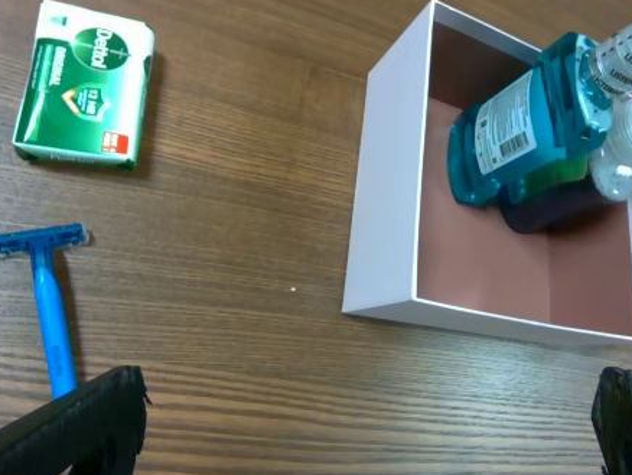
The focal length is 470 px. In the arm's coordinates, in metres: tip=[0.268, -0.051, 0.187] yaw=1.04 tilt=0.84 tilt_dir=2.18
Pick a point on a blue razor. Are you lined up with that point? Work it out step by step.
Blue razor: at (35, 243)
Going straight down, the gripper lands at: (219, 370)
Error right in the image ≈ -0.100 m
Error up in the image ≈ 0.061 m
Image right, in the arm's axes = (cos(yaw), sin(yaw)) = (cos(1.04), sin(1.04)) = (0.506, 0.862)
Image up, in the arm's axes = (-sin(yaw), cos(yaw)) = (-0.862, 0.506)
Move = error right × image right + error up × image up = -0.100 × (0.506, 0.862) + 0.061 × (-0.862, 0.506) = (-0.103, -0.055) m
New position = tip + move = (0.268, -0.051) + (-0.103, -0.055) = (0.165, -0.106) m
Distance to move = √((-0.103)² + (-0.055)²) = 0.117 m
Lined up (within 0.02 m)? 0.117 ≥ 0.02, so no
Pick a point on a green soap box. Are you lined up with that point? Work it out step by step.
Green soap box: at (84, 101)
Going straight down, the gripper lands at: (219, 370)
Error right in the image ≈ -0.088 m
Error up in the image ≈ 0.136 m
Image right, in the arm's axes = (cos(yaw), sin(yaw)) = (cos(1.04), sin(1.04)) = (0.506, 0.862)
Image up, in the arm's axes = (-sin(yaw), cos(yaw)) = (-0.862, 0.506)
Move = error right × image right + error up × image up = -0.088 × (0.506, 0.862) + 0.136 × (-0.862, 0.506) = (-0.162, -0.007) m
New position = tip + move = (0.268, -0.051) + (-0.162, -0.007) = (0.106, -0.058) m
Distance to move = √((-0.162)² + (-0.007)²) = 0.162 m
Lined up (within 0.02 m)? 0.162 ≥ 0.02, so no
